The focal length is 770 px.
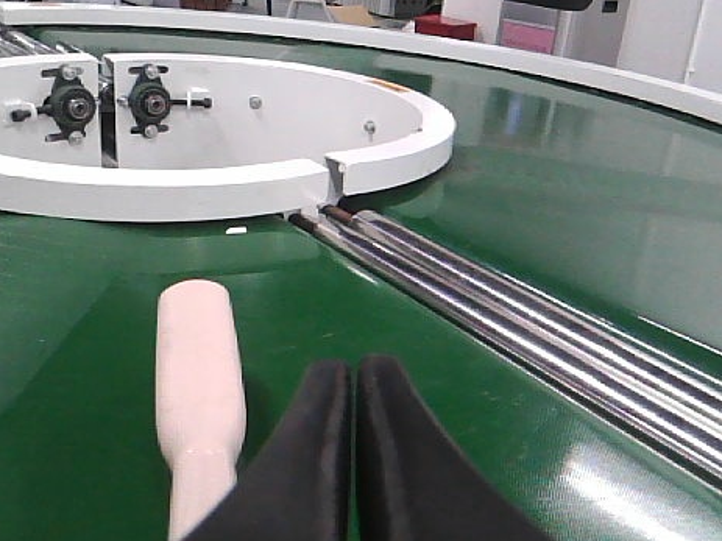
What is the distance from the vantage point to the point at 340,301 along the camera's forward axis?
54.9cm

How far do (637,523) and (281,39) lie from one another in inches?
58.85

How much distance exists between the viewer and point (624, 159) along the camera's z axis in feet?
3.262

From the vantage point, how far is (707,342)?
55.4cm

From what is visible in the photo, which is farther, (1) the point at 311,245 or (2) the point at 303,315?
(1) the point at 311,245

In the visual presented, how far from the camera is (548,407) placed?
453 mm

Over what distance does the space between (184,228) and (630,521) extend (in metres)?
0.407

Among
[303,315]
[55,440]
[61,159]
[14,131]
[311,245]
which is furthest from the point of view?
[61,159]

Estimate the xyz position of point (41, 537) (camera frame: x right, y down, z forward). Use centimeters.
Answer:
(-13.3, 11.1, 32.8)

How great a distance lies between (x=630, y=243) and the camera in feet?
2.353

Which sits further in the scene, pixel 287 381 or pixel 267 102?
pixel 267 102

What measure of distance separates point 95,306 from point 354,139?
657 mm

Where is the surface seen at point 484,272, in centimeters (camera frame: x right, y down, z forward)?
(9.9, 0.1, 62.2)

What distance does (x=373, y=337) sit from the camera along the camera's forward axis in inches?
19.92

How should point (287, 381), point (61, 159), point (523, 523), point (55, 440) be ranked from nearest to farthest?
point (523, 523) < point (55, 440) < point (287, 381) < point (61, 159)

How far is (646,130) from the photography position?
3.811ft

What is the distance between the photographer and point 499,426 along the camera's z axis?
16.98 inches

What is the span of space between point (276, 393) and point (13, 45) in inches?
42.59

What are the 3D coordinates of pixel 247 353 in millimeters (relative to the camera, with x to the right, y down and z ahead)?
(-70, 50, 475)

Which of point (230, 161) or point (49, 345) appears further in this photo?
point (230, 161)

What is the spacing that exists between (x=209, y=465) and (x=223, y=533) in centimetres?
20.9

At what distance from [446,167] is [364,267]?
1.059 feet

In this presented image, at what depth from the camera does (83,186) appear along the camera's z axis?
2.018 feet
